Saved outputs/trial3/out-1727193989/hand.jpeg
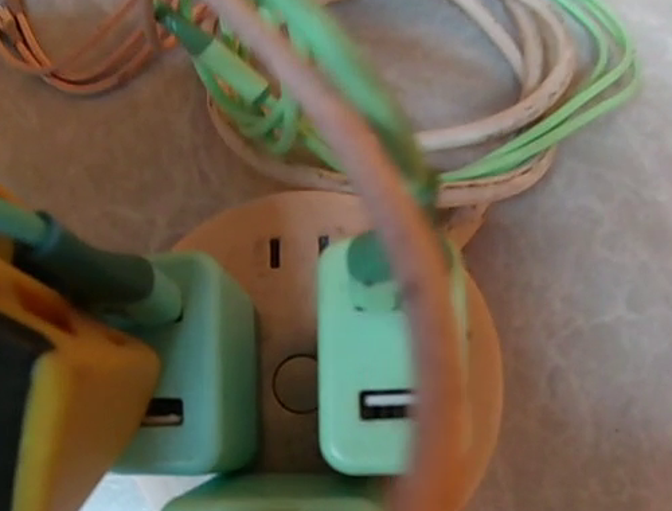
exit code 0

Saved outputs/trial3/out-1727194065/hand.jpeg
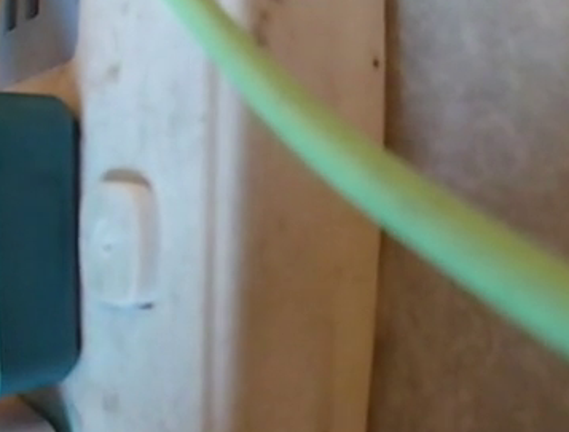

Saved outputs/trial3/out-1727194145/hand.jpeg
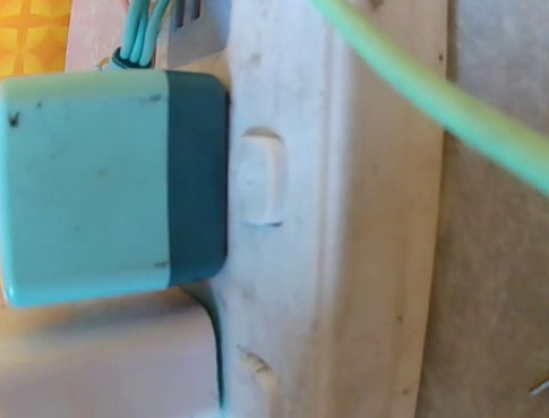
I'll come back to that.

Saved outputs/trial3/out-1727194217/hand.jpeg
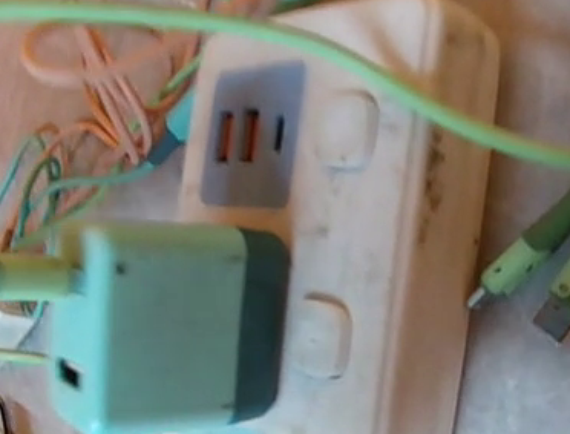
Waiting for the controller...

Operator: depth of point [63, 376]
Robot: 122 mm.
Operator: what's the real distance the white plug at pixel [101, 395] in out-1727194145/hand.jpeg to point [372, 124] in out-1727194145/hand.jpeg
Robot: 70 mm.
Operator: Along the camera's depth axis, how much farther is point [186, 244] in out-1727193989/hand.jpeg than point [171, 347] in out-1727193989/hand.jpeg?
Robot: 49 mm.
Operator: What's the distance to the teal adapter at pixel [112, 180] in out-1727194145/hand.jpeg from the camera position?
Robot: 77 mm.
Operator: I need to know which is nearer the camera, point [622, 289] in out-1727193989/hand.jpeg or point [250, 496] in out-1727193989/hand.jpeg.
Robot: Point [250, 496] in out-1727193989/hand.jpeg.
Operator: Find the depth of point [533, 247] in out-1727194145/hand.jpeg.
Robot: 70 mm.
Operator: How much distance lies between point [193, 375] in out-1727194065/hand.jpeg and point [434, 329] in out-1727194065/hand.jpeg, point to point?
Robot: 31 mm.
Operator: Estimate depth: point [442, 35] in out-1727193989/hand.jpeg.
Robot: 196 mm.
